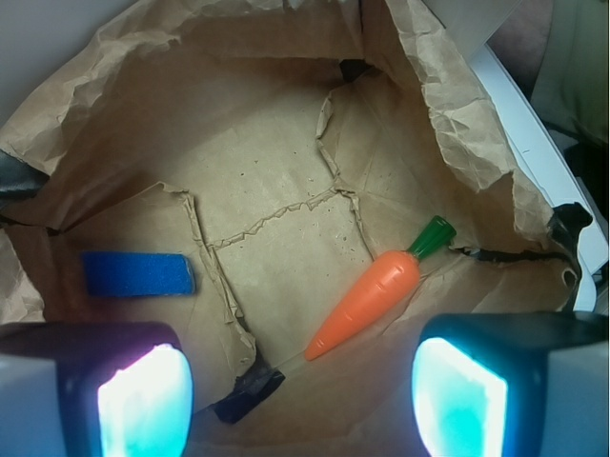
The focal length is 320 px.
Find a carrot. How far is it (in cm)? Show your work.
Position in the image: (367, 305)
Edges: (309, 359), (447, 221)
Size in the image = sqrt((447 - 309)^2 + (359 - 221)^2) = 195 px
Real size ≈ 12.9 cm
Distance = focal length * real size / size in the image = 320 * 12.9 / 195 = 21.2 cm
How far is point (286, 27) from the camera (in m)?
0.168
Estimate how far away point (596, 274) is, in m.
0.227
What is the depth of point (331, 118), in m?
0.225
